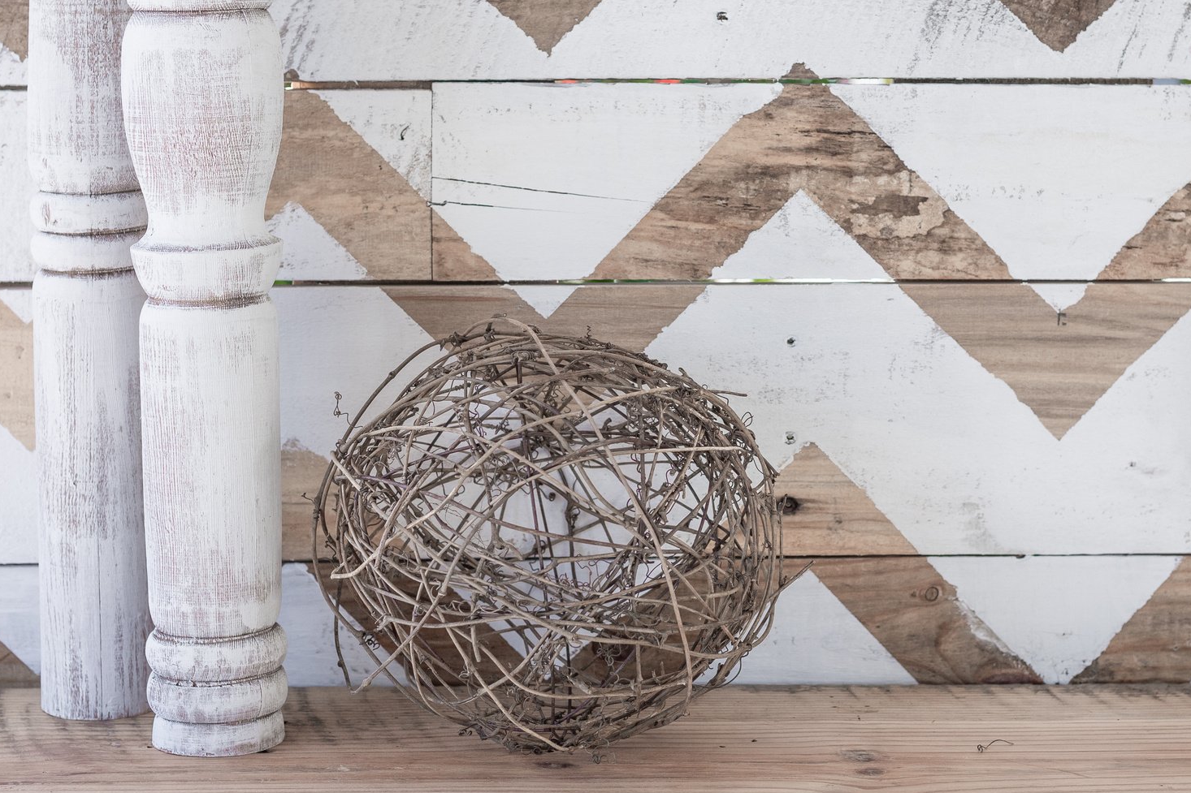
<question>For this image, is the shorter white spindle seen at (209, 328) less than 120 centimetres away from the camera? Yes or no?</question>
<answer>Yes</answer>
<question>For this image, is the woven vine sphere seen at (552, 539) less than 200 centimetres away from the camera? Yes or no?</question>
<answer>Yes</answer>
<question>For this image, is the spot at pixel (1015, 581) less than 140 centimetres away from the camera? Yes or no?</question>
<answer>Yes</answer>
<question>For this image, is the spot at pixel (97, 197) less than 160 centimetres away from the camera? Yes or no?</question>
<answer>Yes</answer>
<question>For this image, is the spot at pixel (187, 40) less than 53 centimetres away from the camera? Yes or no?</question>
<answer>No</answer>
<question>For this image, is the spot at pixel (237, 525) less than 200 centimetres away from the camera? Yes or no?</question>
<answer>Yes</answer>
